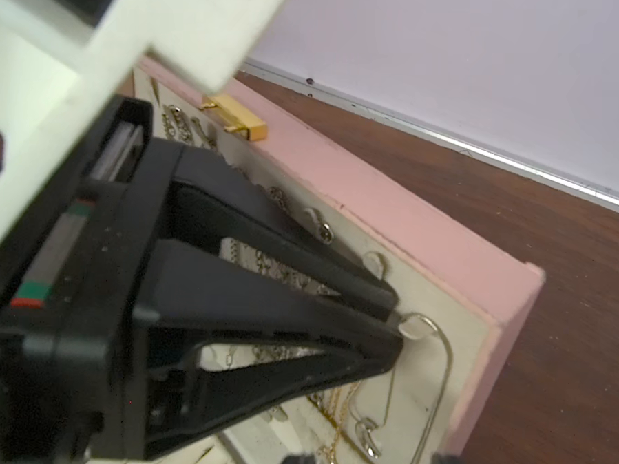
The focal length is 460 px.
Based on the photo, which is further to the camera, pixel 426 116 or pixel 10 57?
pixel 426 116

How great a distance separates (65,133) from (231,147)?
75 millimetres

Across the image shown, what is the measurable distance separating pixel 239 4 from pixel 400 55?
1.625 feet

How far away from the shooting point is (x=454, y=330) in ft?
0.406

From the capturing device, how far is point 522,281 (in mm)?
121

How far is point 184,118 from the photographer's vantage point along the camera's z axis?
7.36 inches

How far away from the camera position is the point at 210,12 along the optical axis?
0.291ft

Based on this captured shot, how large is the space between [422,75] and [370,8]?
9.6cm

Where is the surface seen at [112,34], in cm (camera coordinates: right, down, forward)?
(-3.6, -3.5, 8.9)

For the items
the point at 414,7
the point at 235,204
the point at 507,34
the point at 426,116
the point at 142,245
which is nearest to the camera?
the point at 142,245

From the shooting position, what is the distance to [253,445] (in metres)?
0.260

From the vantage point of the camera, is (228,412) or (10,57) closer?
(10,57)

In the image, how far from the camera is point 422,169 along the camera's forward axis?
20.59 inches

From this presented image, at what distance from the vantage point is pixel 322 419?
210 millimetres

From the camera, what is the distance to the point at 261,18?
0.297 ft

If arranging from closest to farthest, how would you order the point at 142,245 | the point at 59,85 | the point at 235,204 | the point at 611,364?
the point at 59,85, the point at 142,245, the point at 235,204, the point at 611,364

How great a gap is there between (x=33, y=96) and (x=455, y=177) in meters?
0.468

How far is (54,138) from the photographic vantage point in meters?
0.098

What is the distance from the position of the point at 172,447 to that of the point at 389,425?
2.93 inches

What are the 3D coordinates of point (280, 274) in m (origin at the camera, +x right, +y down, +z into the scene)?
(-0.009, 0.014, 0.168)

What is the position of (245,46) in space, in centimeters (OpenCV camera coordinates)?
(-1.2, -3.5, 9.4)

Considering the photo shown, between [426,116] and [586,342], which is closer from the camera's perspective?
[586,342]

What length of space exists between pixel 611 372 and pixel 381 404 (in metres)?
0.285
